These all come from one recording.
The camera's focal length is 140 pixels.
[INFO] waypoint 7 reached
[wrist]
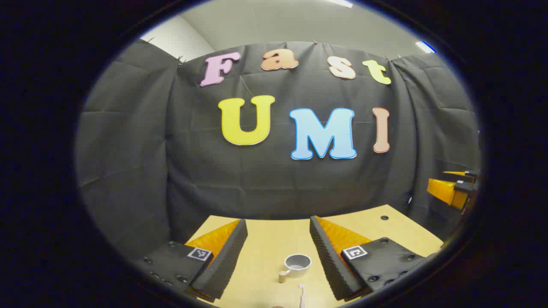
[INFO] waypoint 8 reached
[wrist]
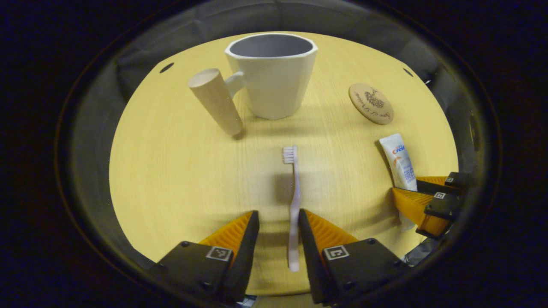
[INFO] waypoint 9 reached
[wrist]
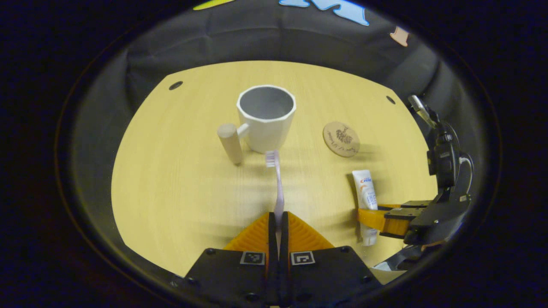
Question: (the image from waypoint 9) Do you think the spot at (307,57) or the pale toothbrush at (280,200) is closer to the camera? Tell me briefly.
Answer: Looks like the pale toothbrush at (280,200).

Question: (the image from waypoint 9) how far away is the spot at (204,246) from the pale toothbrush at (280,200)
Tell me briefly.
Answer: About 176 millimeters apart.

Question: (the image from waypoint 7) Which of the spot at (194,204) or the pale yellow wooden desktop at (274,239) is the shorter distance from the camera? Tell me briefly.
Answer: Going with the pale yellow wooden desktop at (274,239).

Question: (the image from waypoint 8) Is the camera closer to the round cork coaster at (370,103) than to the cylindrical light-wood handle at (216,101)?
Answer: no

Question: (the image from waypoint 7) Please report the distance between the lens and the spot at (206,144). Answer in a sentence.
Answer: It's roughly 868 millimeters from the lens.

